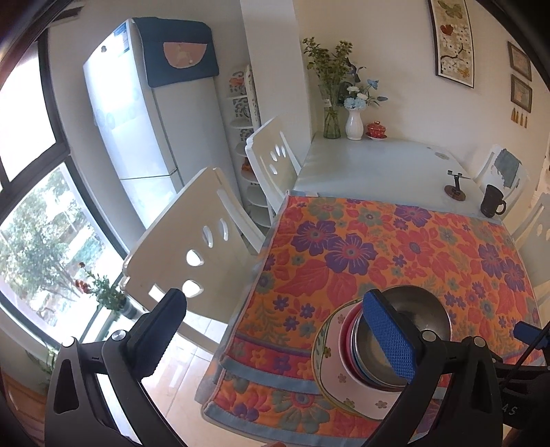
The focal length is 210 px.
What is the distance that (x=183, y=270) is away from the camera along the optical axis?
0.371m

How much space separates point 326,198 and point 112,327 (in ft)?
5.259

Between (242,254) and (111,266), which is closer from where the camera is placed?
(242,254)

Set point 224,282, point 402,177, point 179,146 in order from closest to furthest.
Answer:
point 224,282 → point 402,177 → point 179,146

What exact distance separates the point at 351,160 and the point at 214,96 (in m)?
0.871

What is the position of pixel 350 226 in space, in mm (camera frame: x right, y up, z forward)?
(186, 7, 479)

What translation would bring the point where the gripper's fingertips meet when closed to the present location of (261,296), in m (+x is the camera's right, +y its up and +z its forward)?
(-0.020, -0.087, 0.242)

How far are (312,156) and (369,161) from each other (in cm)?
23.7

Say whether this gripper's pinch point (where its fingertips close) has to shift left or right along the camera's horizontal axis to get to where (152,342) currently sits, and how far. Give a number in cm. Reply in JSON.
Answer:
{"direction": "left", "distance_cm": 5.1}

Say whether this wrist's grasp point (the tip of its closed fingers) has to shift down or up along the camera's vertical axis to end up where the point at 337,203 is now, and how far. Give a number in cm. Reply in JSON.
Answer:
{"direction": "up", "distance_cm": 10.5}

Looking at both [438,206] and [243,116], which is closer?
[438,206]

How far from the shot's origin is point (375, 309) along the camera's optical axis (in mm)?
91

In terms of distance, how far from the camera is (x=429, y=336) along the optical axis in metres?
0.061

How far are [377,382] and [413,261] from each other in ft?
1.008

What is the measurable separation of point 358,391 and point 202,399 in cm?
23.4

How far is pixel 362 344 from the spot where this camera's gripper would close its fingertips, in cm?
13.2

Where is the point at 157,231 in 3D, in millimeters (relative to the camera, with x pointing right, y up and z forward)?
(-198, -3, 324)

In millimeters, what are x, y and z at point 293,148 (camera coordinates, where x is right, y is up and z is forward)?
(102, 409, 1001)

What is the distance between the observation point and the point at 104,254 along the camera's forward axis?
138.1 centimetres

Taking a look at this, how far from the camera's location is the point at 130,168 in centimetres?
93.7

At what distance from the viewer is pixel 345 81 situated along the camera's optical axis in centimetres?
82.0

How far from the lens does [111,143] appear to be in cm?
85.2

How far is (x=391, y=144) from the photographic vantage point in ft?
2.918

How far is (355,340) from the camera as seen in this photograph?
183 millimetres

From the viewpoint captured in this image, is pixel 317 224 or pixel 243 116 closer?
pixel 317 224

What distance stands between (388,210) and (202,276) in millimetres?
489

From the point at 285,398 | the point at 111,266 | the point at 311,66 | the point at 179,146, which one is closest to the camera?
the point at 285,398
